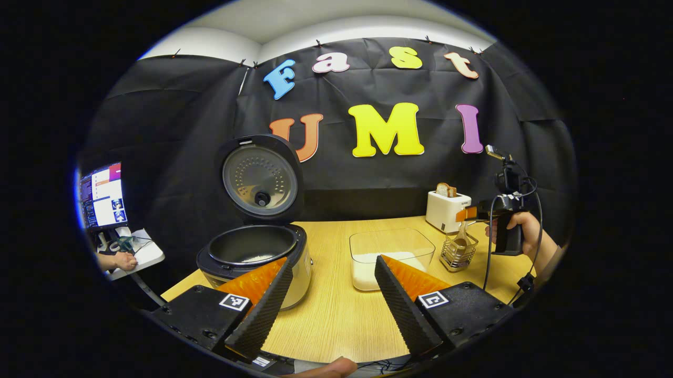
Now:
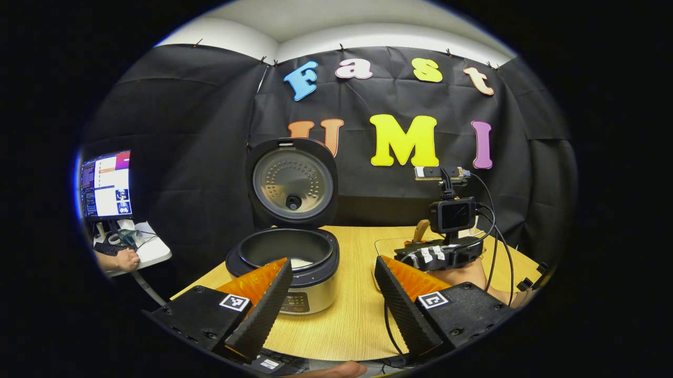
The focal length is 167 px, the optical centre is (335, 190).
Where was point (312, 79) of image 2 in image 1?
[290, 77]
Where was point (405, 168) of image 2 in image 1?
[389, 158]
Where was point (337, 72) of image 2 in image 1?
[314, 68]
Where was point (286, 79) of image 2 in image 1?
[265, 79]
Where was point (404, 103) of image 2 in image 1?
[383, 92]
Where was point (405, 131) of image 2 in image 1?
[385, 120]
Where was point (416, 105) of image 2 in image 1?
[395, 93]
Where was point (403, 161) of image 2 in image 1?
[385, 151]
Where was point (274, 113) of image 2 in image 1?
[256, 113]
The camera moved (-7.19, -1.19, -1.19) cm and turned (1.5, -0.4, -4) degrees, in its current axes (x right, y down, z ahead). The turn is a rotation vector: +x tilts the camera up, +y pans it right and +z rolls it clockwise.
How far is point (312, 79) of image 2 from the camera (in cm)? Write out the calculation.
In image 1: (290, 77)
Lens distortion: too large to triangulate
Depth ≈ 77.9 cm
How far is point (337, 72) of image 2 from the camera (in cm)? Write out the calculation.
In image 1: (314, 68)
Lens distortion: too large to triangulate
Depth ≈ 73.6 cm
